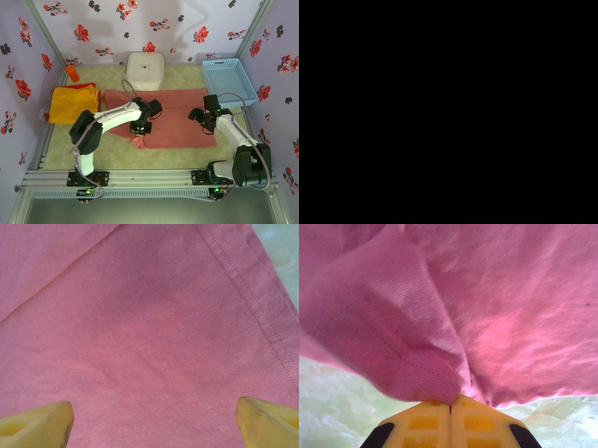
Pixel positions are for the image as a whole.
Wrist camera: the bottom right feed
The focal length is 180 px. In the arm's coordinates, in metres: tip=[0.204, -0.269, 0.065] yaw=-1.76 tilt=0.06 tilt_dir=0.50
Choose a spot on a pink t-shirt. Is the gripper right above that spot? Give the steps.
Pink t-shirt: at (495, 317)
Where the gripper would land: (452, 366)
Gap right in the picture: about 0.029 m
Gap up in the picture: about 0.023 m
Picture right, in the arm's axes = (cos(yaw), sin(yaw)) = (cos(-1.76), sin(-1.76)) = (-0.188, -0.982)
Picture up, in the arm's axes = (-sin(yaw), cos(yaw)) = (0.982, -0.188)
Move = gap right * picture right + gap up * picture up = 0.029 * (-0.188, -0.982) + 0.023 * (0.982, -0.188) = (0.017, -0.033) m
Target = tip + move = (0.204, -0.269) + (0.017, -0.033) = (0.221, -0.302) m
Length of the move = sqrt(0.017^2 + (-0.033)^2) = 0.037 m
Lined up (within 0.02 m)? 0.037 >= 0.02, so no
